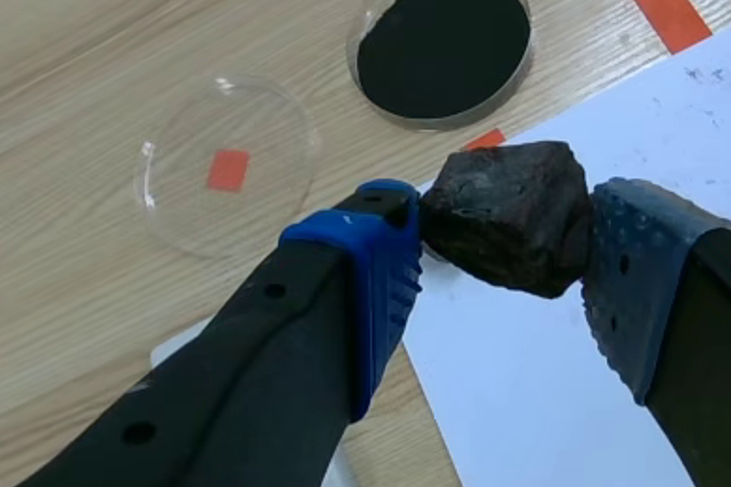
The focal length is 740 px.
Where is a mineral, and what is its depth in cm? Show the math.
Location: (510, 215)
Edge pixels: (421, 219), (591, 219)
Apparent size = 591 - 421 = 170 px
Real size ≈ 3.3 cm
Distance from the camera = focal length × real size / apparent size = 740 × 3.3 / 170 = 14.4 cm
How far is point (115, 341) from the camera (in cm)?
34.5
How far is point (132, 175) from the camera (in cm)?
37.4
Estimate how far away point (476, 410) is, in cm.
29.5
